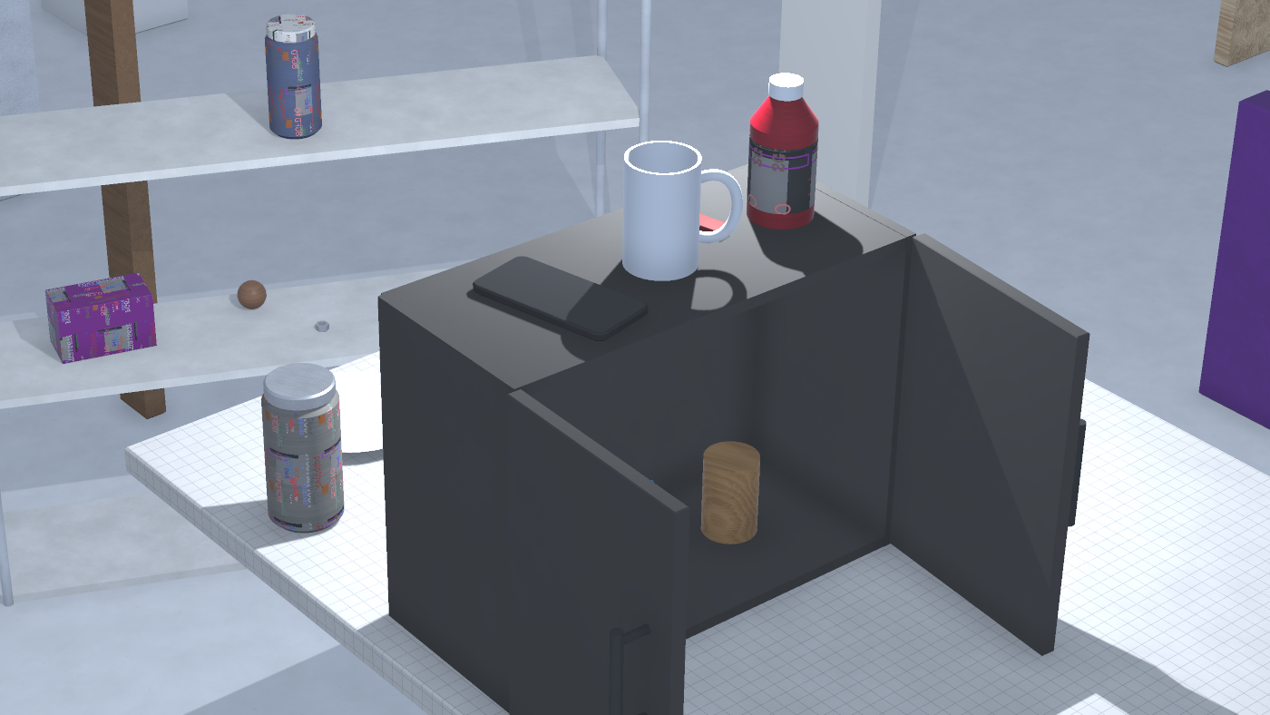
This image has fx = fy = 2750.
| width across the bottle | 0.06 m. |
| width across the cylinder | 0.05 m. |
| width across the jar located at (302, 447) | 0.07 m. |
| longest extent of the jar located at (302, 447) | 0.16 m. |
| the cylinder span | 0.10 m. |
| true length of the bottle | 0.14 m. |
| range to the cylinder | 2.52 m. |
